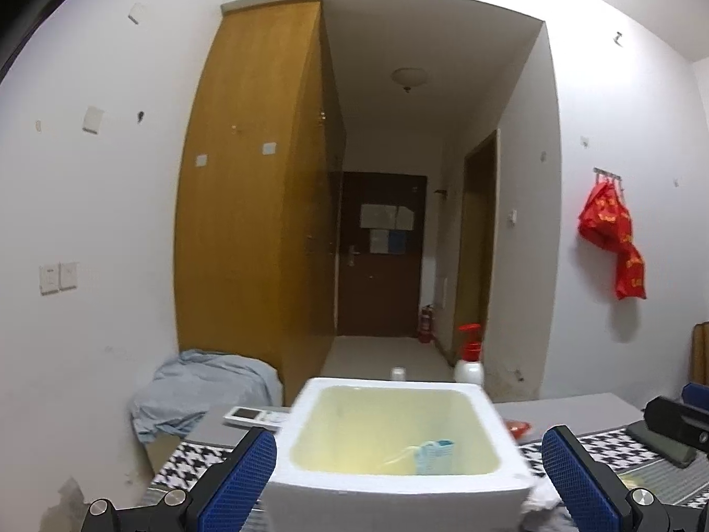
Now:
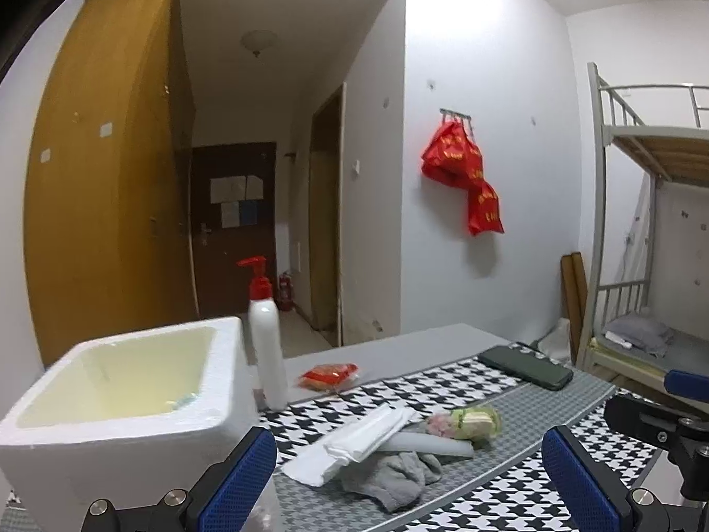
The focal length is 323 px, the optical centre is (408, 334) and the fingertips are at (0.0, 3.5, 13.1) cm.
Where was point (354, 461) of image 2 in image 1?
[546, 508]
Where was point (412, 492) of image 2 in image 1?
out of view
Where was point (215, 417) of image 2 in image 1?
[525, 480]
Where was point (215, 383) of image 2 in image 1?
[508, 450]
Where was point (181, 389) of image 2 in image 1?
[417, 436]
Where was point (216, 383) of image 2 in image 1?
[508, 450]
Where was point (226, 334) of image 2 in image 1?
[483, 403]
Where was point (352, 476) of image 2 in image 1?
[532, 518]
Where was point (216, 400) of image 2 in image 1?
[517, 466]
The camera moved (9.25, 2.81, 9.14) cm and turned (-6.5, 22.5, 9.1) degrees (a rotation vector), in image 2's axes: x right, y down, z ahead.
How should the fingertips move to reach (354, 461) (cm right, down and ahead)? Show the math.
Match in image 1: (546, 508)
Lens distortion: too large to triangulate
Depth ≈ 25.3 cm
Right of the camera ≈ -4.5 cm
Down from the camera ≈ 10.6 cm
Offset = (right, down, depth) − fingertips = (-4.5, 10.6, 25.3) − (0.0, 3.5, 13.1) = (-4.5, 7.1, 12.2) cm
Would the fingertips close on that exact spot? no
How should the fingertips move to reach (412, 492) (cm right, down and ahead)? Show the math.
Match in image 1: out of view, so can't triangulate
Depth ≈ 26.1 cm
Right of the camera ≈ 0.4 cm
Down from the camera ≈ 13.9 cm
Offset = (right, down, depth) − fingertips = (0.4, 13.9, 26.1) − (0.0, 3.5, 13.1) = (0.4, 10.4, 13.0) cm
Would the fingertips close on that exact spot? no
